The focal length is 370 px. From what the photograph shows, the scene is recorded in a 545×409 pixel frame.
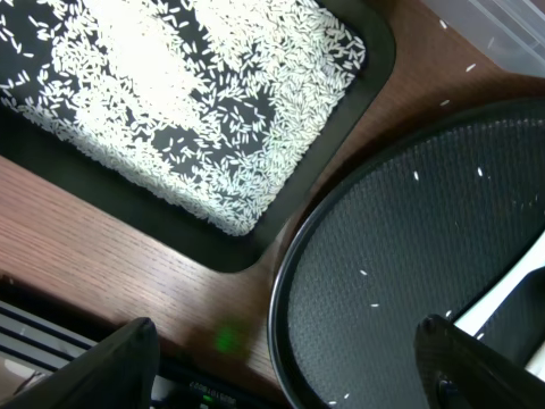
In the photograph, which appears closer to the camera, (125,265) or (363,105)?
(363,105)

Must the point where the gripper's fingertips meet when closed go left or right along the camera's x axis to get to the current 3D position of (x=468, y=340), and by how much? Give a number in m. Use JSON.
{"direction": "right", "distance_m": 0.038}

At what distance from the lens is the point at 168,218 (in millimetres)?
271

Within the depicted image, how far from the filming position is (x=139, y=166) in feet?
0.88

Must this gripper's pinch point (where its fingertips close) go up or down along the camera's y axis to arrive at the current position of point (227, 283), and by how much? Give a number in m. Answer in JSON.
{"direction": "down", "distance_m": 0.031}

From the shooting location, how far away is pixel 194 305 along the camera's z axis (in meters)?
0.32

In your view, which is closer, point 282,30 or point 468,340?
point 468,340

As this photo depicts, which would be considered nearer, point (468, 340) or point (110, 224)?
point (468, 340)

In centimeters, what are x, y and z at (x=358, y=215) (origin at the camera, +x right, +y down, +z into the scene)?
(6.4, 0.8, 27.2)

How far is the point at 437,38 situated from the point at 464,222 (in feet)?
0.43

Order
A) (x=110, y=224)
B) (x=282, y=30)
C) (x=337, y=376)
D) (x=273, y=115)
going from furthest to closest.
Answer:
(x=337, y=376) > (x=110, y=224) > (x=273, y=115) > (x=282, y=30)

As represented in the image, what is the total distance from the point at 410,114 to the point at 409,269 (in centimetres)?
12.1

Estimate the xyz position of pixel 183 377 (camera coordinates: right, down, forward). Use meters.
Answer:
(-0.076, 0.149, 0.319)

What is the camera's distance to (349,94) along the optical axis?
241 millimetres

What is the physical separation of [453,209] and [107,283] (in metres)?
0.28

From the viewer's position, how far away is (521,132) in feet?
0.80

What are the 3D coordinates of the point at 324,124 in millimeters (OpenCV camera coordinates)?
(35, -54, 249)

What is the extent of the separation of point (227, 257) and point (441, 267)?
0.547 ft

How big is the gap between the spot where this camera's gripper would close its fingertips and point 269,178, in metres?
0.18

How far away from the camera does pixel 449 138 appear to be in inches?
9.69

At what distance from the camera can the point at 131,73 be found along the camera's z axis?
24.4cm

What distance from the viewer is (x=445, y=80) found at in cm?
23.7

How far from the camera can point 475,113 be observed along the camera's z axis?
233 mm

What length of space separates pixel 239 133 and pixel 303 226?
8.0cm

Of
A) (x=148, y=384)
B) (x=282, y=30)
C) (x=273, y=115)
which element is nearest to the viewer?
(x=148, y=384)

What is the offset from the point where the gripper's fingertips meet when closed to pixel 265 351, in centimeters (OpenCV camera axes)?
(-0.9, 9.9, 23.8)

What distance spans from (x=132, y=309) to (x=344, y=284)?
18.3cm
